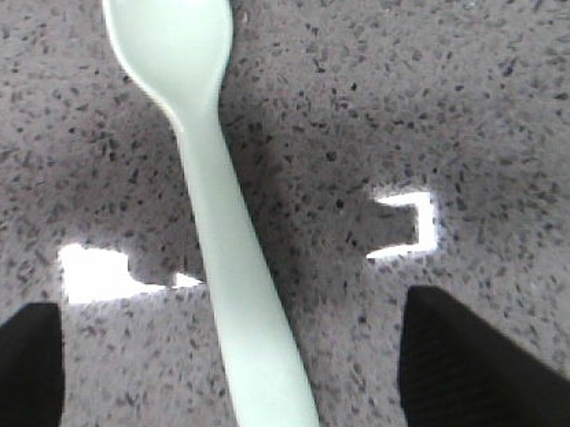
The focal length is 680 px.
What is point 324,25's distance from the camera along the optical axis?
179mm

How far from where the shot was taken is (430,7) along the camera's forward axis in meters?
0.179

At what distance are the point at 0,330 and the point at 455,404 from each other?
2.61 inches

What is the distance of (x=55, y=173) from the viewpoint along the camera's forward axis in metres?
0.181

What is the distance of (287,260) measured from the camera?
0.187 metres

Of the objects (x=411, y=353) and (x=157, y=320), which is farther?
(x=157, y=320)

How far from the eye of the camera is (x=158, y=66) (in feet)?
0.553

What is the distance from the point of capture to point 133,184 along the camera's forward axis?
0.183m

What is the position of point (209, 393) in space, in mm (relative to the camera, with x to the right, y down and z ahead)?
(-21, 50, 192)

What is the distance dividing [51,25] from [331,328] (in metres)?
0.112

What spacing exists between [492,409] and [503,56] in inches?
4.61

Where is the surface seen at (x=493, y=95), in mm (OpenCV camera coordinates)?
(55, -31, 183)

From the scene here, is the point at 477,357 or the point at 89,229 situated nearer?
the point at 477,357

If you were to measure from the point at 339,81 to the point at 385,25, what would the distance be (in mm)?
19

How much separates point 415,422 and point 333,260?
0.074 metres

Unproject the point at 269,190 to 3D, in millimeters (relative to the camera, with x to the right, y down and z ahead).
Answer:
(-4, -6, 184)

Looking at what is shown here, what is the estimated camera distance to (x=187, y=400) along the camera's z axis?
192 mm

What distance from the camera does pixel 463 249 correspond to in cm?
18.9

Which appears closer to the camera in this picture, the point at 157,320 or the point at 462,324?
the point at 462,324

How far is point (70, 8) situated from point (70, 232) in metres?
0.061

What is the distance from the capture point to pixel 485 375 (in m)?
0.093
